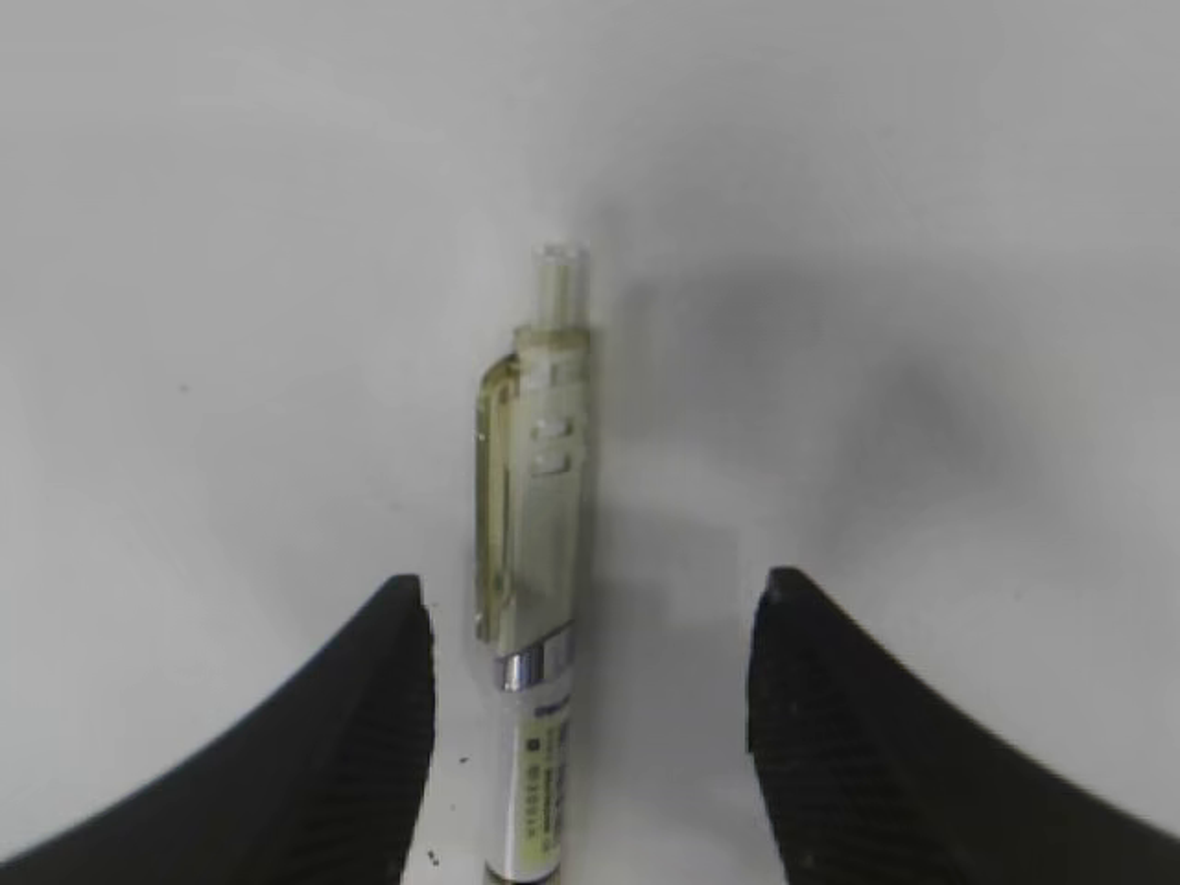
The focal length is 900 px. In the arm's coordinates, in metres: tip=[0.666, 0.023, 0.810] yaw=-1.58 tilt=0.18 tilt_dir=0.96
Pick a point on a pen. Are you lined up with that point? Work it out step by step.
Pen: pixel (533, 607)
Going straight down, the gripper lands at: (597, 545)
Offset right in the image ≈ -0.009 m
Offset up in the image ≈ -0.005 m
Image right, in the arm's axes = (cos(yaw), sin(yaw)) = (cos(-1.58), sin(-1.58)) = (-0.009, -1.000)
Image up, in the arm's axes = (-sin(yaw), cos(yaw)) = (1.000, -0.009)
Move = offset right · image right + offset up · image up = -0.009 · (-0.009, -1.000) + (-0.005) · (1.000, -0.009) = (-0.005, 0.009) m
Target = tip + move = (0.666, 0.023) + (-0.005, 0.009) = (0.661, 0.032) m
Length of the move = √((-0.005)² + 0.009²) = 0.010 m
Lined up (within 0.02 m)? 0.010 < 0.02, so yes
